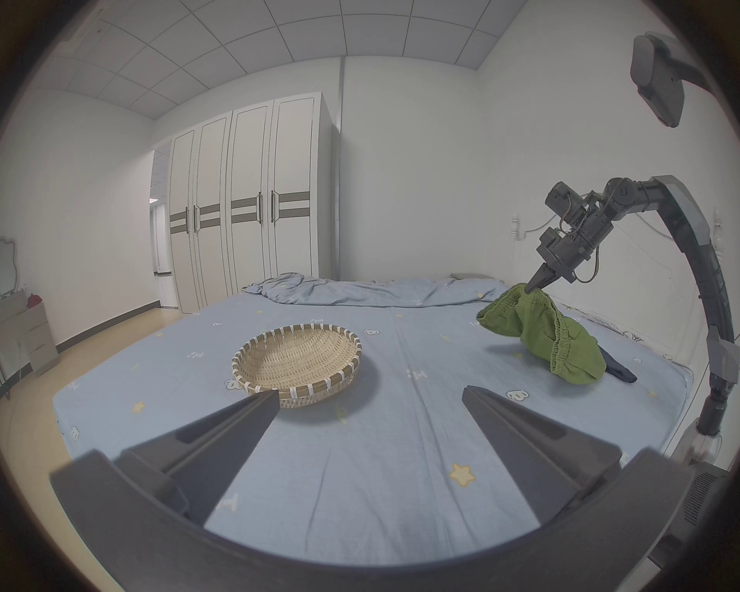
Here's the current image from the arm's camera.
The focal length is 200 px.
Of the spot at (291, 256) and the spot at (495, 248), the more remote from the camera is the spot at (495, 248).
In this photo, of the spot at (307, 130) and the spot at (540, 360), the more distant one is the spot at (307, 130).
The estimated depth of the spot at (450, 149) from the camera is 5.3 feet.
The depth of the spot at (360, 153) is 5.4 feet.
The spot at (383, 132) appears at a camera distance of 5.2 feet.
